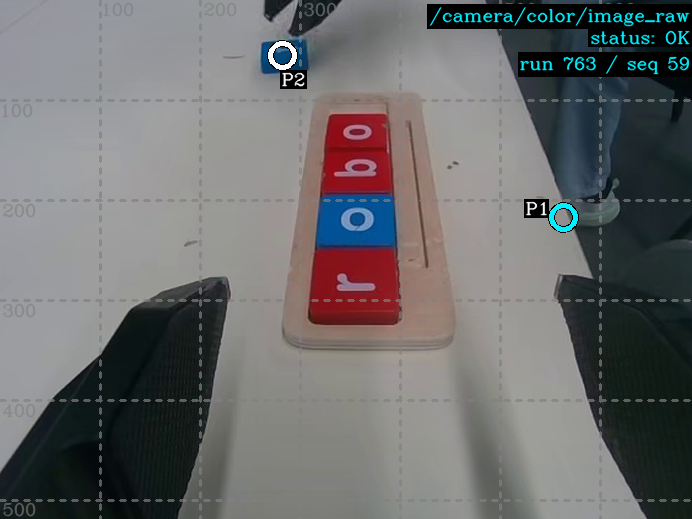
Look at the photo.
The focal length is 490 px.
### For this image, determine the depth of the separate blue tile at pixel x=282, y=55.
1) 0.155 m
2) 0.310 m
2)

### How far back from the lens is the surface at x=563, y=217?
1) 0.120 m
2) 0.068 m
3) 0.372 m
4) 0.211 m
4)

